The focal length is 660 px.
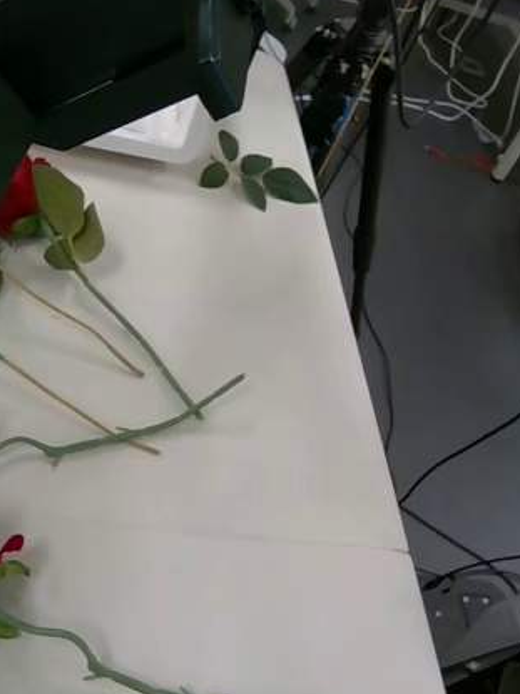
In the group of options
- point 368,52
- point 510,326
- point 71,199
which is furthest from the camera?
point 510,326

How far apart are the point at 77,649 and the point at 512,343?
189.1cm

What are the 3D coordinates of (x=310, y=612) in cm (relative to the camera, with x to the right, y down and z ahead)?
(3.4, 18.4, 45.3)

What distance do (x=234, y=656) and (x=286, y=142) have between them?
0.683 metres

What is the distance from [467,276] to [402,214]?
12.89 inches

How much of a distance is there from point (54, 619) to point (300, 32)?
327.1 centimetres

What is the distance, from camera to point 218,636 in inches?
16.56

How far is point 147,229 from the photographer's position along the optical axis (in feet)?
2.235

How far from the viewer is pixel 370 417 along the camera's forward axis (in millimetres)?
603

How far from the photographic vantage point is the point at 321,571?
47.9 cm

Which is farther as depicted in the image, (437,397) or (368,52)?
(437,397)

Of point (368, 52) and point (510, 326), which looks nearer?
point (368, 52)

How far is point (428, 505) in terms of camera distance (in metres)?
1.542

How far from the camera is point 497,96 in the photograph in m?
3.308

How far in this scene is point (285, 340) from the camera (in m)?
0.635

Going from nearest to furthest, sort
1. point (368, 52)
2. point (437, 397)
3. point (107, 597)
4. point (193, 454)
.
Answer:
point (107, 597) < point (193, 454) < point (368, 52) < point (437, 397)

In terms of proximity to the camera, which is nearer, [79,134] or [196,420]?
[79,134]

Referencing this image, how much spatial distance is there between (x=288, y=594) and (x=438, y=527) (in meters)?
1.137

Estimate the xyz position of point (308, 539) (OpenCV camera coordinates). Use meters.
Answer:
(0.036, 0.145, 0.493)

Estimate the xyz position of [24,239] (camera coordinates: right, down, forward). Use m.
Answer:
(-0.225, -0.102, 0.611)

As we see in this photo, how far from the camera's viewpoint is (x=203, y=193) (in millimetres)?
759

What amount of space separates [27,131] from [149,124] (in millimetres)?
577

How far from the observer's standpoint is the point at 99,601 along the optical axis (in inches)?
16.13
